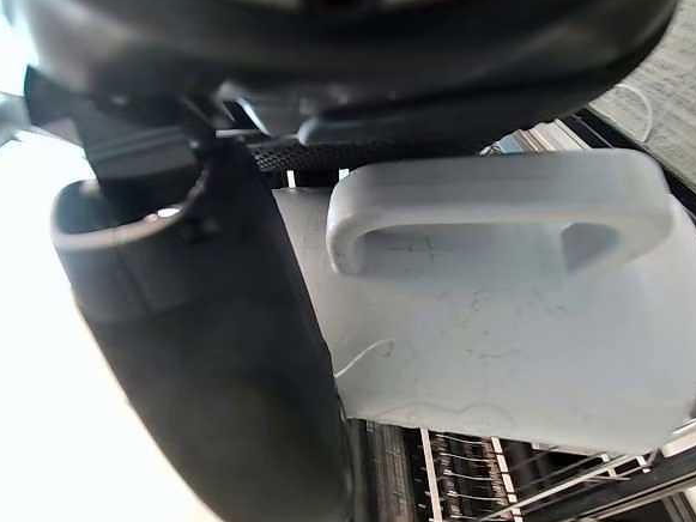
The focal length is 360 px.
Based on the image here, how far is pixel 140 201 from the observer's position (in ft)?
0.183

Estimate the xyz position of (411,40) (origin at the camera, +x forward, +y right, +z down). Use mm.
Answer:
(43, 8, -26)

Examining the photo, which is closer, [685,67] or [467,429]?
[467,429]

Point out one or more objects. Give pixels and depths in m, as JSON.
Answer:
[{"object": "handle", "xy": [494, 205], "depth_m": 0.062}]

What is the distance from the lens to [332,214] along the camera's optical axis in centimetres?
7.0

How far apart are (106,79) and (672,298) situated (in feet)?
0.359

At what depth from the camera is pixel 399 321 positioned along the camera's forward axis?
0.271 feet

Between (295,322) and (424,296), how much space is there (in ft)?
0.114

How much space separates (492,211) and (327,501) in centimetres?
6.8

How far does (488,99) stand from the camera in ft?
0.173

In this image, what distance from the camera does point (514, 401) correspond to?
0.260ft

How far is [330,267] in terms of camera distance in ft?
0.283

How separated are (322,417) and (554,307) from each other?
2.14 inches

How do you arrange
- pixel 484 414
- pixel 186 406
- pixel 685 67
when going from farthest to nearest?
pixel 685 67 → pixel 484 414 → pixel 186 406

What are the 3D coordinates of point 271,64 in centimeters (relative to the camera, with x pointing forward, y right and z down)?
(4.5, -0.9, -2.4)

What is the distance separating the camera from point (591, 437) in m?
0.079

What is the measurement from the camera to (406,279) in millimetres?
84

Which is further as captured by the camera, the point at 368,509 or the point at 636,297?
the point at 368,509
